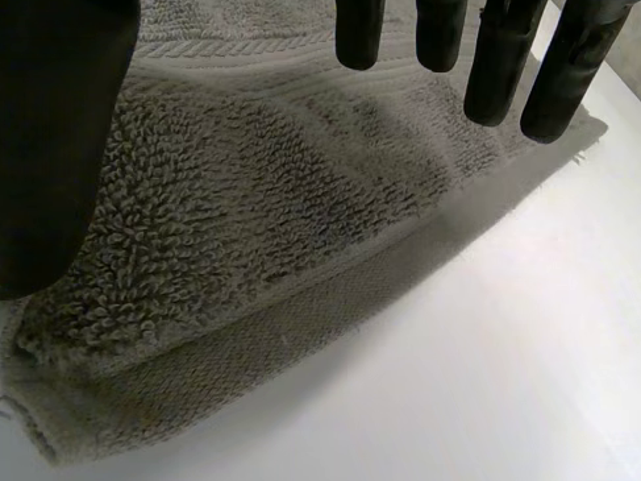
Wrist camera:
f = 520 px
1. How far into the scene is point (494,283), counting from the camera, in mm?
About 189 millimetres
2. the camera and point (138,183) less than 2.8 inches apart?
No
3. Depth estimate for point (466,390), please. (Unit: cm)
About 15.2 centimetres
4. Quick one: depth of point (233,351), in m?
About 0.112 metres
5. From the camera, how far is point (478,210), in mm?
About 208 millimetres
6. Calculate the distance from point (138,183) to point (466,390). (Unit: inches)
About 4.2 inches
